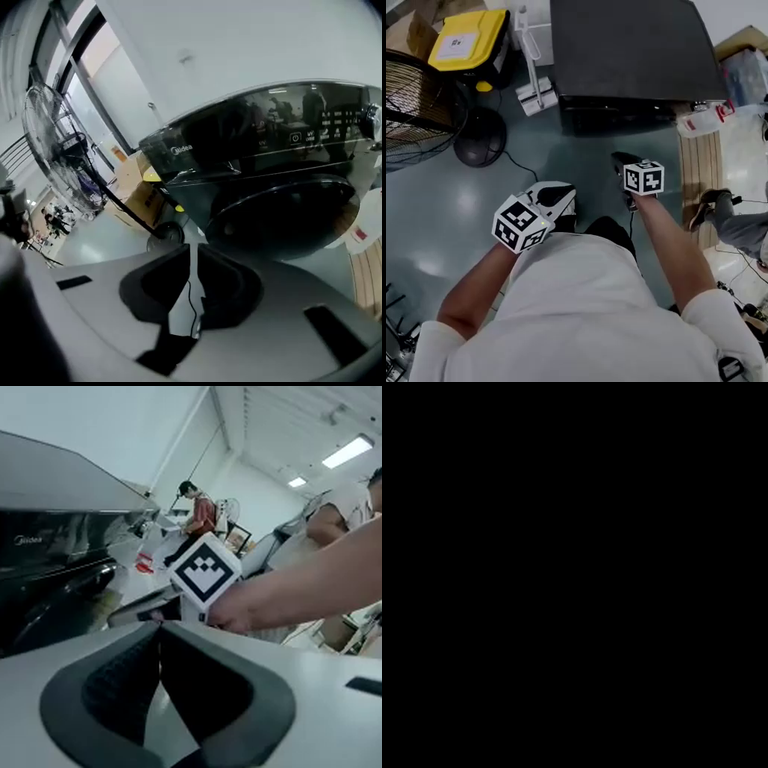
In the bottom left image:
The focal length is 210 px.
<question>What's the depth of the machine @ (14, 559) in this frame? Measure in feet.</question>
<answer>~0.8 feet</answer>
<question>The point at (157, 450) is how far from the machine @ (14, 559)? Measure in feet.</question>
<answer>~6.3 feet</answer>
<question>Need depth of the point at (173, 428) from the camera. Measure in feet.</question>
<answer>~5.7 feet</answer>
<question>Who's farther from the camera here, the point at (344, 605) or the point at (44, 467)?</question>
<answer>the point at (44, 467)</answer>
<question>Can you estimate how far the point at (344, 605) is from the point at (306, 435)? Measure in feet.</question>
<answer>~11.9 feet</answer>
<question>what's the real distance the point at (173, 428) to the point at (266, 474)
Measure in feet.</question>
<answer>~12.9 feet</answer>
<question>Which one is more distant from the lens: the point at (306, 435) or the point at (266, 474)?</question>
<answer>the point at (266, 474)</answer>
